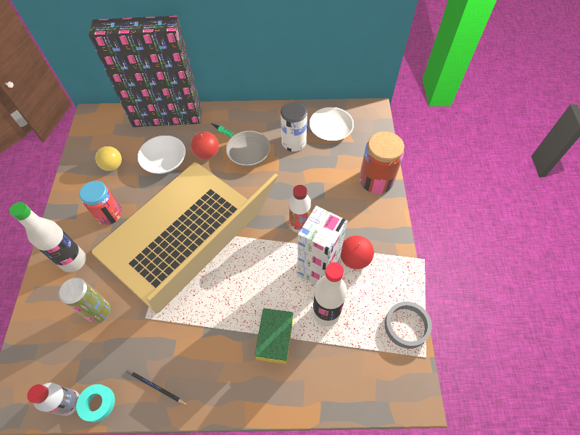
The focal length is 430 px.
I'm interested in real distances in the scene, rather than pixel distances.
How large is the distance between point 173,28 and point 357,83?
0.513 m

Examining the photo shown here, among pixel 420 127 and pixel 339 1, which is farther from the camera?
pixel 420 127

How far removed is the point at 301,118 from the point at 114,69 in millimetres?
461

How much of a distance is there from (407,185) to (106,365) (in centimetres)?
167.4

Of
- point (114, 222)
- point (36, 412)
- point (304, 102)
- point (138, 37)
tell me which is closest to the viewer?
point (36, 412)

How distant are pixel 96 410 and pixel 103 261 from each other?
319 millimetres

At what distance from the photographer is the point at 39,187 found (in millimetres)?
2191

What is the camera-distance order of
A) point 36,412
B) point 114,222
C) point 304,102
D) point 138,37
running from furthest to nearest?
point 304,102 → point 114,222 → point 138,37 → point 36,412

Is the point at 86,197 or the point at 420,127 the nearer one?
the point at 86,197

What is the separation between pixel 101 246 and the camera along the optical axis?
100.7cm

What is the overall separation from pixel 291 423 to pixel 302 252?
1.069 feet

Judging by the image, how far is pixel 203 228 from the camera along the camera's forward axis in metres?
1.026

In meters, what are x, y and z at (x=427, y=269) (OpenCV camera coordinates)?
(0.617, 0.233, 1.945)

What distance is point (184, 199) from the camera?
1069 mm

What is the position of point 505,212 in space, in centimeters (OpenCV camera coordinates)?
(104.1, -2.6, 209.0)

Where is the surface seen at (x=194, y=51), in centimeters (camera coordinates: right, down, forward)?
(-24.3, -42.4, 110.3)

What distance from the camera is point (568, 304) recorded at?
1.858 meters

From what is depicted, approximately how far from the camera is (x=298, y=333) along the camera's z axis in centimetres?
91.2

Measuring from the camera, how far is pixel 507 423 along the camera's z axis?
163.0cm

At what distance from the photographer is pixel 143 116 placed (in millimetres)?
1173

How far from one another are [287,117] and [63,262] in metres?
0.607

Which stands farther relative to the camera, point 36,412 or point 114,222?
point 114,222

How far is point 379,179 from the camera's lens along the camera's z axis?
102.9cm
